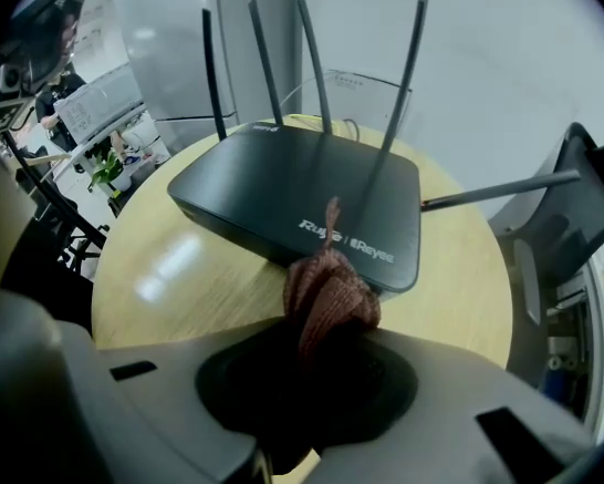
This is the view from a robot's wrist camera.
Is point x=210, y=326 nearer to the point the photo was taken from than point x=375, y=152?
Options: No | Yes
Yes
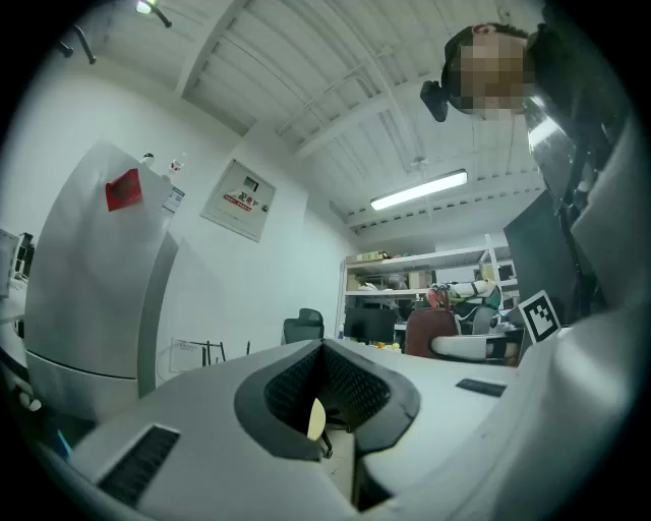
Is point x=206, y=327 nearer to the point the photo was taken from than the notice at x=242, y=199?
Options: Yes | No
Yes
